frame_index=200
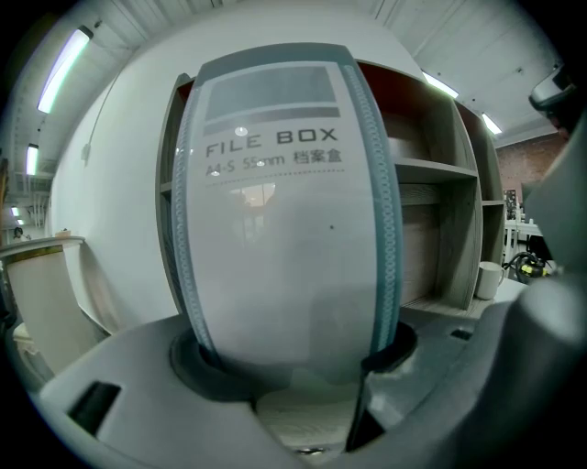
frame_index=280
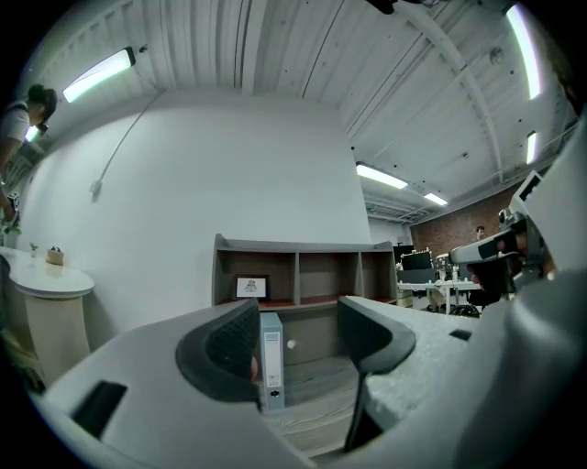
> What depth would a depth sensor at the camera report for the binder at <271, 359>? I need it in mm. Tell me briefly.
322mm from the camera.
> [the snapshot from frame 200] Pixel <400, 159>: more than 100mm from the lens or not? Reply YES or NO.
YES.
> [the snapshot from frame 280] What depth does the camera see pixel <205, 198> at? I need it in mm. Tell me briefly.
About 613mm.
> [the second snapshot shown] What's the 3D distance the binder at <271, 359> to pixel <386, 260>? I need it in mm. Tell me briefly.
735mm
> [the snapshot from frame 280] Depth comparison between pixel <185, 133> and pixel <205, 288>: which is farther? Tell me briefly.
That's pixel <185, 133>.
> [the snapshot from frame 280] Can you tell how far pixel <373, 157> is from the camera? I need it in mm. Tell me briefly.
Roughly 1821mm from the viewpoint.
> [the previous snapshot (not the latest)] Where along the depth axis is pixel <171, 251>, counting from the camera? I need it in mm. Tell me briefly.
166mm.
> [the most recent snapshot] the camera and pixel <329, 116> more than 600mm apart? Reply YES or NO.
YES.
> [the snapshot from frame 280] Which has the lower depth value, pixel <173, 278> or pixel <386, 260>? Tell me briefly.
Closer: pixel <173, 278>
